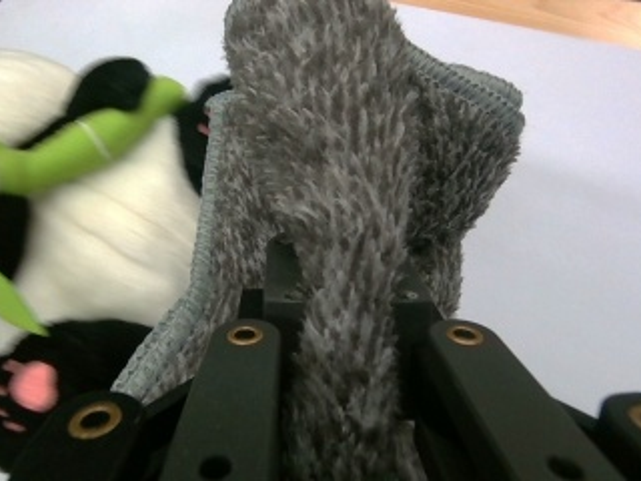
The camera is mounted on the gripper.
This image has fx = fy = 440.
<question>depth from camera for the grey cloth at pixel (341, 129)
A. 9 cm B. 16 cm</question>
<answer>A</answer>
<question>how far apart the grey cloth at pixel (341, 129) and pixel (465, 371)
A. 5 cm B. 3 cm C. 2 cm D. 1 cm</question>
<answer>A</answer>
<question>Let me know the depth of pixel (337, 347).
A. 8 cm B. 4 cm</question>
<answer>A</answer>
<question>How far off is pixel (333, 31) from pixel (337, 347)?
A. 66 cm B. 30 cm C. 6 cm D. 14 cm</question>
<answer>C</answer>
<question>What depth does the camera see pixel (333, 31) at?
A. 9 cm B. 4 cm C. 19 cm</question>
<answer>A</answer>
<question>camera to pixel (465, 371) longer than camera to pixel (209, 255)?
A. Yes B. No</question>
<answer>B</answer>
